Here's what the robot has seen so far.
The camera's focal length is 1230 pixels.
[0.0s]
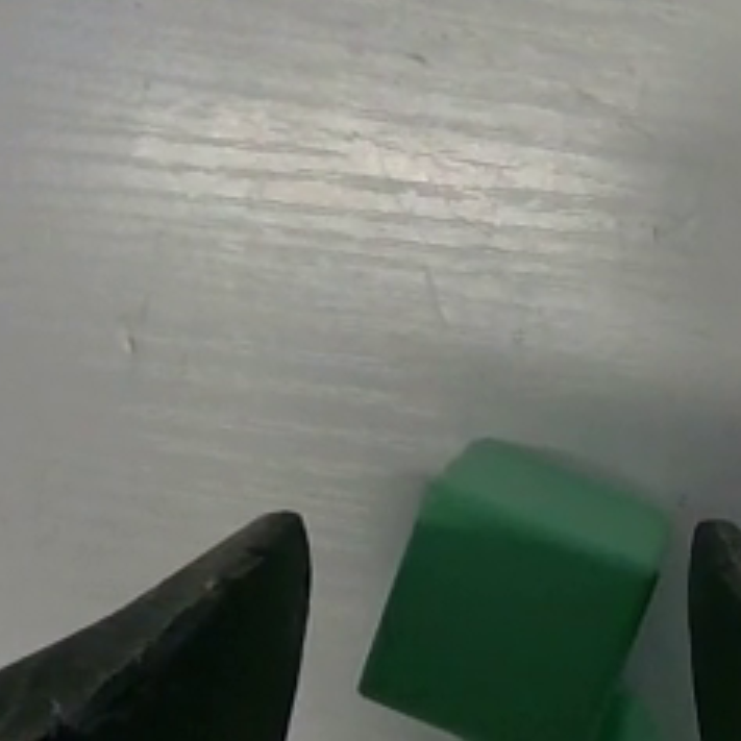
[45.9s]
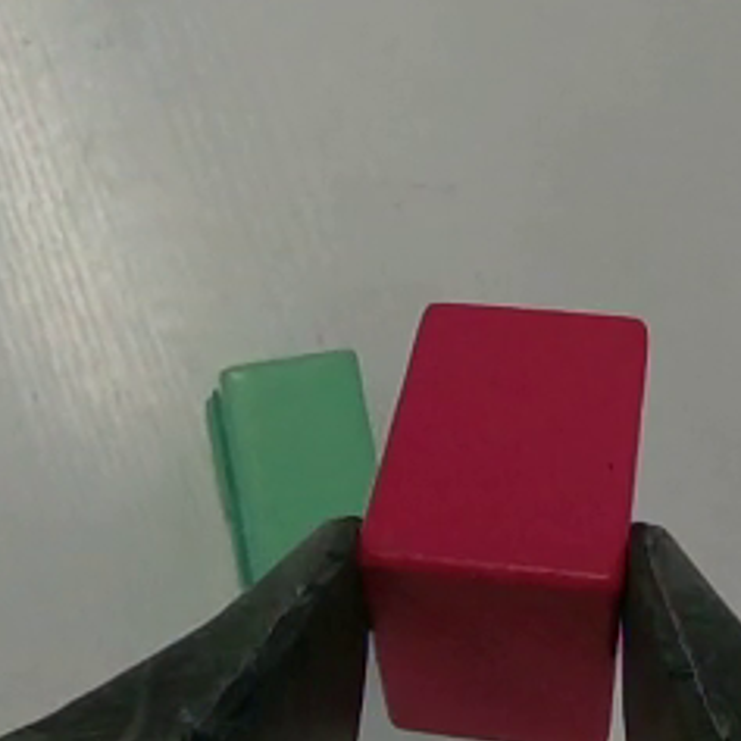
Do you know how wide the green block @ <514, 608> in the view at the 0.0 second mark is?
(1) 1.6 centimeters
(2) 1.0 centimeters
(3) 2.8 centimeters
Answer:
(3)
